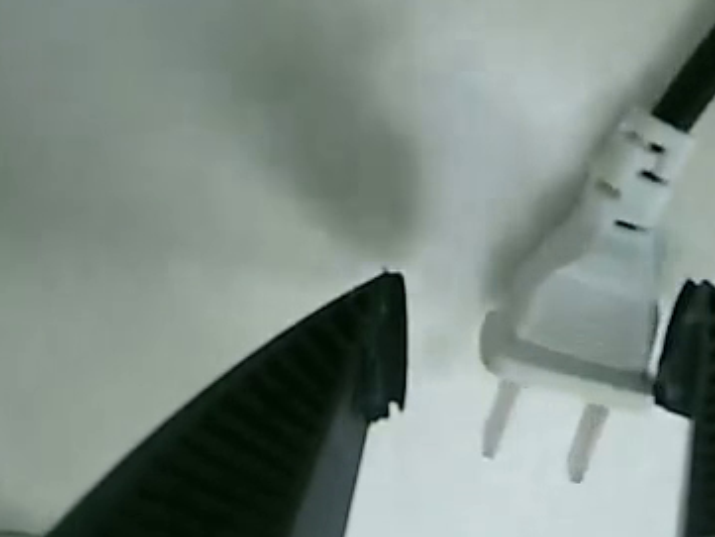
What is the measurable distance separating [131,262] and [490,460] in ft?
0.212

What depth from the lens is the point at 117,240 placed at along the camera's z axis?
0.438ft

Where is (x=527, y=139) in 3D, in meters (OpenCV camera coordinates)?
(0.023, -0.017, 0.117)

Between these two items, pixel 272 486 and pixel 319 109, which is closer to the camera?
pixel 272 486

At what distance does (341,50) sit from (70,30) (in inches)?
1.37

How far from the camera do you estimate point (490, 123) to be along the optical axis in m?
0.117

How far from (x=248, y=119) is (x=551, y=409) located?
6.5 centimetres

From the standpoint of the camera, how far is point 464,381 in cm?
14.1

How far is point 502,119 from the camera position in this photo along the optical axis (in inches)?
4.57

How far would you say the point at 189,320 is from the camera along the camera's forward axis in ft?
0.460

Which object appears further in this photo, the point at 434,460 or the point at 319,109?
the point at 434,460

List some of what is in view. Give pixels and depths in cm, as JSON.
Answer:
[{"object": "white two-prong plug", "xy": [583, 310], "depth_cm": 12.2}]

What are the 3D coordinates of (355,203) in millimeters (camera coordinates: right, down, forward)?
(0, -9, 126)

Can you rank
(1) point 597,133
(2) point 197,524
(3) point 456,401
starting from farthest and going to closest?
(3) point 456,401, (1) point 597,133, (2) point 197,524

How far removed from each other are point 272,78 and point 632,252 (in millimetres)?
53

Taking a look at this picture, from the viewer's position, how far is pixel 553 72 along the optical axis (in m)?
0.112

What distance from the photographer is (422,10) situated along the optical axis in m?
0.110

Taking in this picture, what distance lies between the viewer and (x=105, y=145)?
0.412 feet
